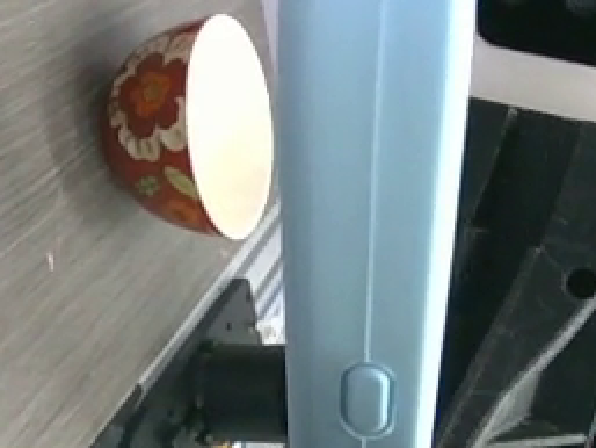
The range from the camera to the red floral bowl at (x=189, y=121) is 0.447 meters.
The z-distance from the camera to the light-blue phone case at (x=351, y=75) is 0.064 meters.
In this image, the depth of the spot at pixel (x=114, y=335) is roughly 0.498 meters.
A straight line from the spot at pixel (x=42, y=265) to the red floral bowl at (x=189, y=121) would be 0.097 meters long.
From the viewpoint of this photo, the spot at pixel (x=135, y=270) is 0.522 meters away.
